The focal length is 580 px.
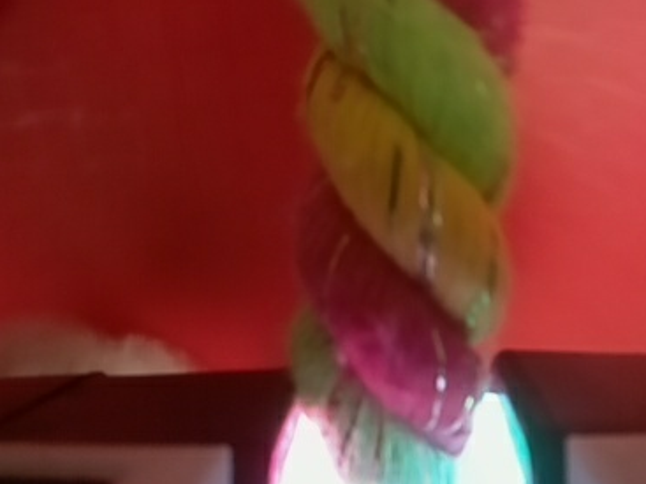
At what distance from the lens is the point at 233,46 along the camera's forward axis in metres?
0.087

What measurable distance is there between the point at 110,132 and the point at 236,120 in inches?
0.80

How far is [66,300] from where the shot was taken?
0.352 ft

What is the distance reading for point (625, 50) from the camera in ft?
0.278

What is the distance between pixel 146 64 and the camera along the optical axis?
89mm

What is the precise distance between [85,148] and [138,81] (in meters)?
0.014

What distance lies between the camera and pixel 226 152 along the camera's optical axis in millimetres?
95

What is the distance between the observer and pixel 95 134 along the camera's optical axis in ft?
0.308

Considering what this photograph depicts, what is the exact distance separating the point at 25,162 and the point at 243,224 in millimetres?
37

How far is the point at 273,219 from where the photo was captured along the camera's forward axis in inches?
3.90

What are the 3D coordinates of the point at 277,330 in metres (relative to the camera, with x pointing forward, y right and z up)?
(0.108, -0.008, -0.016)

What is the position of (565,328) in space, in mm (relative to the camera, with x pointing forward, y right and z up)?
(109, 46, -17)

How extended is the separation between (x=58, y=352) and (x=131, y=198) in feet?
0.115

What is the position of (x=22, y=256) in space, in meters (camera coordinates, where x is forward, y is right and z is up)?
(0.103, -0.052, -0.003)

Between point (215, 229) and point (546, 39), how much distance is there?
6.2 cm

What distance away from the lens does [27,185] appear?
98mm

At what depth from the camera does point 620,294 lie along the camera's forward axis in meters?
0.105

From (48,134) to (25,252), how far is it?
0.022 metres
